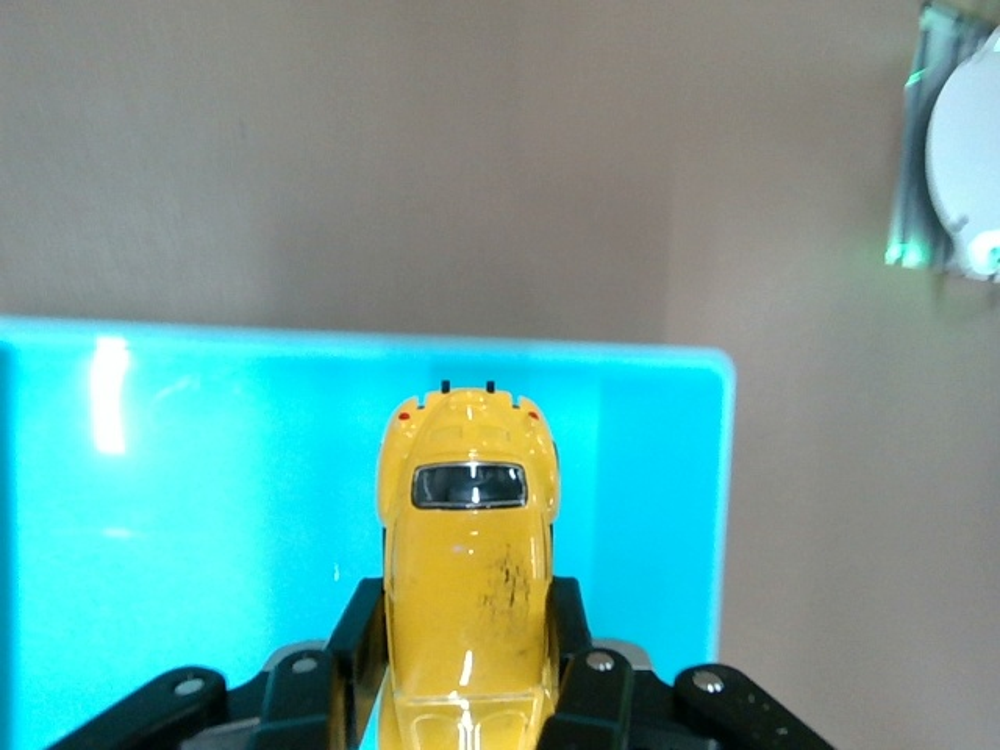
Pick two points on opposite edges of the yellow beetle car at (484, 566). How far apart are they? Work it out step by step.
Real span ≈ 3.9 cm
Edge pixels: (385, 566), (552, 566)
Span in pixels = 552 − 385 = 167 px
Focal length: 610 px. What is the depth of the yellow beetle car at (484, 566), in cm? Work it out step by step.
Distance from the camera = focal length × real span / span in pixels = 610 × 3.9 / 167 = 14.2 cm
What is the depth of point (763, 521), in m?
0.417
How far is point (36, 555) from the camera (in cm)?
26.2
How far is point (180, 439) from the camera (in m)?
0.279
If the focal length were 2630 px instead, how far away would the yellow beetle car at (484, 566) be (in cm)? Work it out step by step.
Distance from the camera = focal length × real span / span in pixels = 2630 × 3.9 / 167 = 61.4 cm
